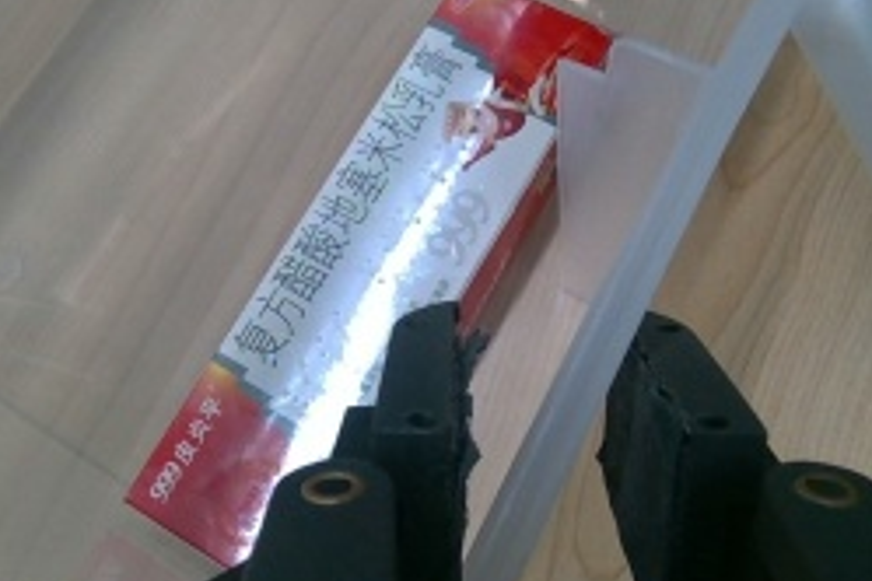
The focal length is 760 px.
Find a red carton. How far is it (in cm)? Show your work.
Position in the image: (439, 187)
Opposite edges: (208, 550), (555, 8)
Size in the image = √((555 − 208)² + (550 − 8)²) = 644 px
Real size ≈ 14.4 cm
Distance from the camera = focal length × real size / size in the image = 760 × 14.4 / 644 = 17.0 cm
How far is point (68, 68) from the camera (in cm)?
21.9
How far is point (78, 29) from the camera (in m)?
0.222
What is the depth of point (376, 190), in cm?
17.2
